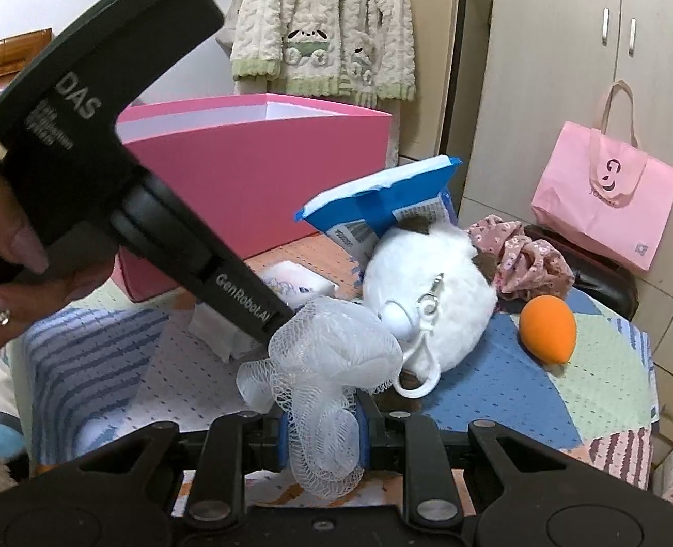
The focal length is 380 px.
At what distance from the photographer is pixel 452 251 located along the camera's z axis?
18.9cm

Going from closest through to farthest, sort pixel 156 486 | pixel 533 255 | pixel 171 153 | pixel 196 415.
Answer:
pixel 156 486 → pixel 196 415 → pixel 171 153 → pixel 533 255

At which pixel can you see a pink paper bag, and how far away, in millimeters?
(605, 192), 682 millimeters

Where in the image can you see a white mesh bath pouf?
(334, 357)

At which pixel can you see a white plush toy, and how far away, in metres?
(427, 290), 0.180 metres

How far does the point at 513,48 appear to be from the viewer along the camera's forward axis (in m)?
0.803

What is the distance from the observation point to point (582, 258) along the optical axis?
72.5cm

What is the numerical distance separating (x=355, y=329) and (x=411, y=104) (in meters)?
1.244

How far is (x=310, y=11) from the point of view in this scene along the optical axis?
0.847m

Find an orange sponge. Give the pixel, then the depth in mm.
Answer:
(548, 329), 212 mm

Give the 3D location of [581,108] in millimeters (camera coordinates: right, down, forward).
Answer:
(600, -422, 743)

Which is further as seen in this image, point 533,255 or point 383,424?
point 533,255

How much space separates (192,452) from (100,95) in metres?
0.105

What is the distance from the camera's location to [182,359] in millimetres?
198

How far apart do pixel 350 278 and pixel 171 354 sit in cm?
14.5

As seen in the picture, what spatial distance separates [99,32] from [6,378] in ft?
2.031

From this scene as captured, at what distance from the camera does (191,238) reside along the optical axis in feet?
0.371

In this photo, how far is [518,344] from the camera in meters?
0.238

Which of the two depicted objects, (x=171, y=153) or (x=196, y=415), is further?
(x=171, y=153)

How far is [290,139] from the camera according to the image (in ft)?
0.933

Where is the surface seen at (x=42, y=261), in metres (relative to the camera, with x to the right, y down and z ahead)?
(-0.094, -0.007, 0.097)

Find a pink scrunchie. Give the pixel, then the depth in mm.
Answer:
(525, 264), 250 mm
